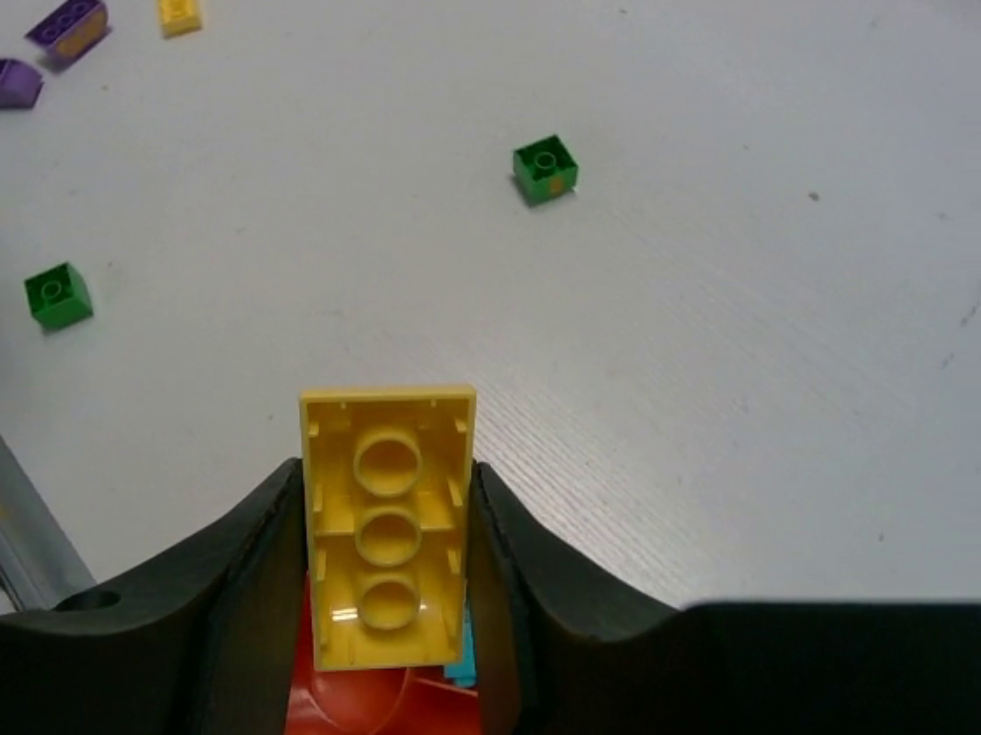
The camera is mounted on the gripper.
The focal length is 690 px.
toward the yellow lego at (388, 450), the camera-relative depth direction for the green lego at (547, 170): closer
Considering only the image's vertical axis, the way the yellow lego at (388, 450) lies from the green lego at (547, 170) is down.
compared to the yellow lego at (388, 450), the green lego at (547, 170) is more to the right in this shot.
